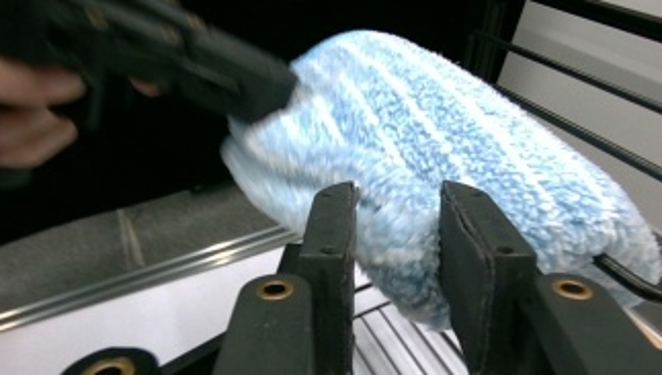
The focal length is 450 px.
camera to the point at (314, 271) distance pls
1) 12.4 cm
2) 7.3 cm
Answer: 2
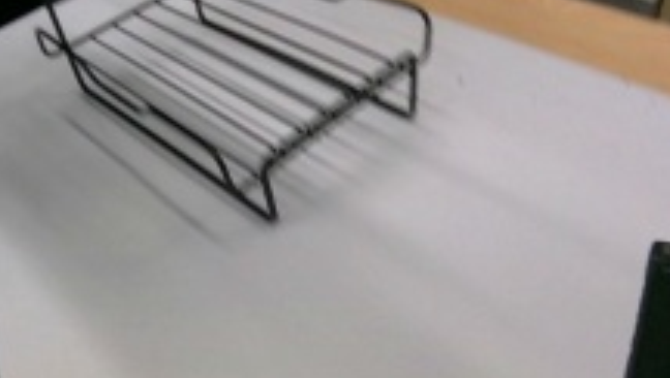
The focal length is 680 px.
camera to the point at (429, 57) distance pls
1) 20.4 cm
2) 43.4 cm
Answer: 2
